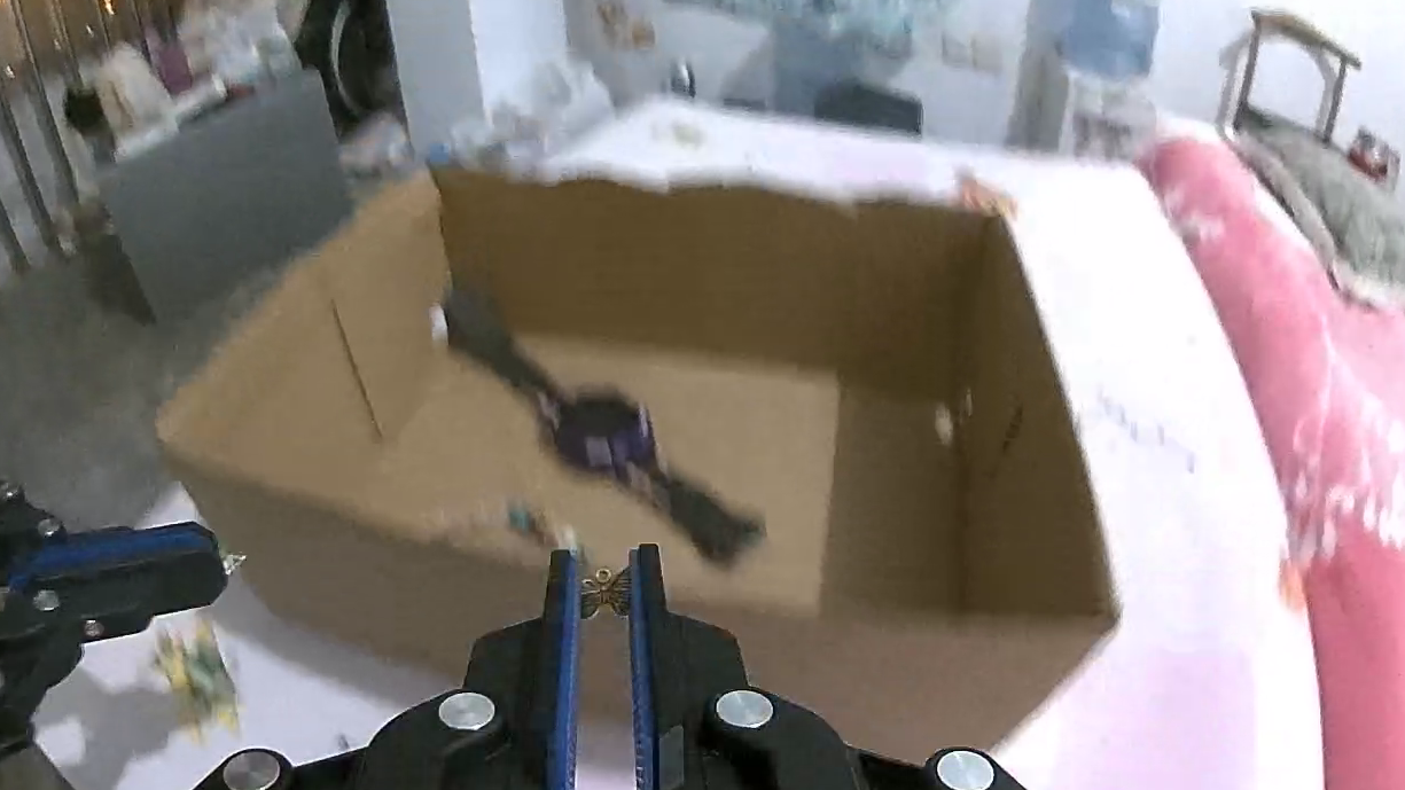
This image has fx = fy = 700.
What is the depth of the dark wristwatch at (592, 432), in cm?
31.6
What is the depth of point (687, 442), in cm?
31.3
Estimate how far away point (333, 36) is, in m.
1.642
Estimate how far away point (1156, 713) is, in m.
0.180
